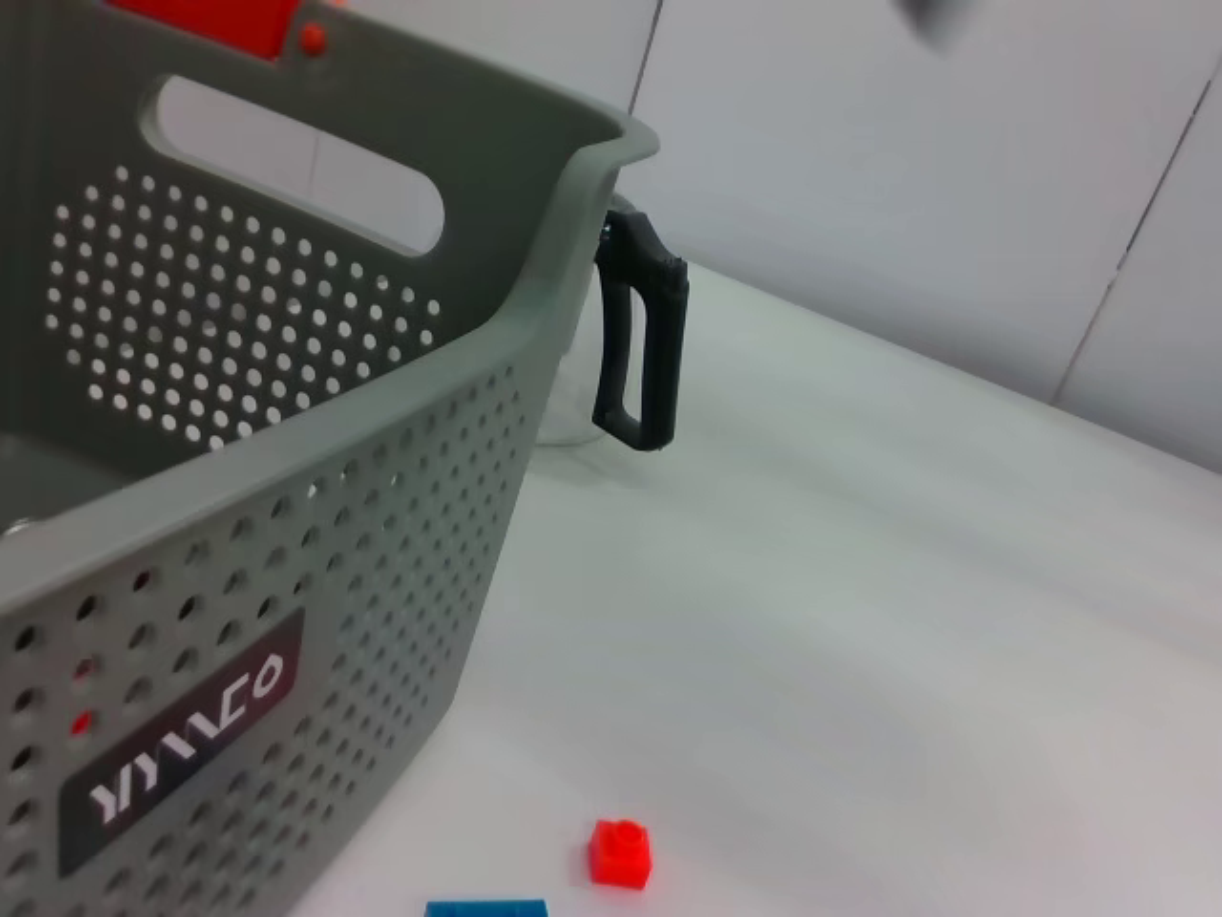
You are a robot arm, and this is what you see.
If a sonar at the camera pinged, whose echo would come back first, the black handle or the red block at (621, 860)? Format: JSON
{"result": "the red block"}

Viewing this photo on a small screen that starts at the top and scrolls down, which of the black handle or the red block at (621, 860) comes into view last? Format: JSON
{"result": "the red block"}

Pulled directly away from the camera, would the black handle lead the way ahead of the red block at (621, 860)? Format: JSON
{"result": "yes"}

